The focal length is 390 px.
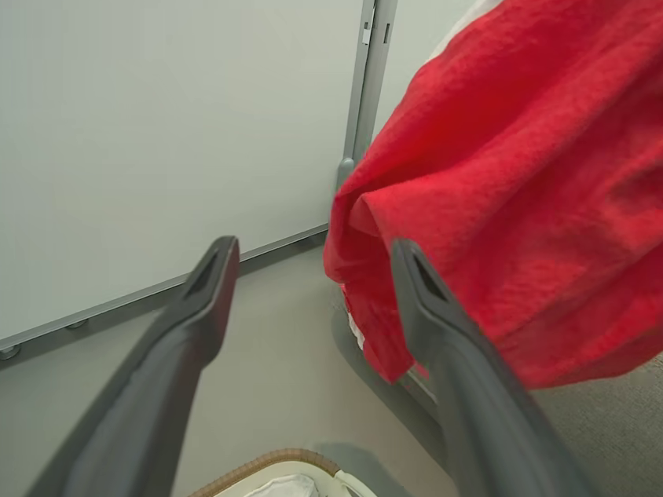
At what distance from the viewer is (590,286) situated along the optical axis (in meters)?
0.152

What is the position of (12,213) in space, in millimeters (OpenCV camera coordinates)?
(-415, -45, 459)

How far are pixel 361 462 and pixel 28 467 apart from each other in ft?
1.495

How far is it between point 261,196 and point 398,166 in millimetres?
576

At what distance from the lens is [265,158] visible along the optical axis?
2.244ft

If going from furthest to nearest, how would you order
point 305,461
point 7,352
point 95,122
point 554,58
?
point 7,352 → point 95,122 → point 305,461 → point 554,58

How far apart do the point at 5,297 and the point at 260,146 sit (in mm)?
455

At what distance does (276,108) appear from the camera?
0.644m

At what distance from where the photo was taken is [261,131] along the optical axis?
649mm

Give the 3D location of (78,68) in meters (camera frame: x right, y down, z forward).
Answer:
(-0.306, -0.219, 0.424)

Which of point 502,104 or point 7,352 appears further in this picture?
point 7,352

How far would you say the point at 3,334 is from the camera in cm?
53.3

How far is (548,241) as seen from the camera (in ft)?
0.492

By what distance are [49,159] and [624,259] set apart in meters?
0.576

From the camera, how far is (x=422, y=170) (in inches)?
6.84

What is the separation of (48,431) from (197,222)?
1.256ft

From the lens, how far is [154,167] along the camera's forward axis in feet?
1.824

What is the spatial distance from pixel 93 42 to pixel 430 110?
1.513ft

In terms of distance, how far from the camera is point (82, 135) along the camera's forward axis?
46.7cm

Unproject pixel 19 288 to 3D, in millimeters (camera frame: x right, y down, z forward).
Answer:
(-450, 59, 513)

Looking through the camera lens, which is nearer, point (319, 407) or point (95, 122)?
point (95, 122)

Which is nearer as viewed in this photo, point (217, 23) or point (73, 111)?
point (73, 111)

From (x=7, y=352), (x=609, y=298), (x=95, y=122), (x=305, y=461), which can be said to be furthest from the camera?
(x=7, y=352)
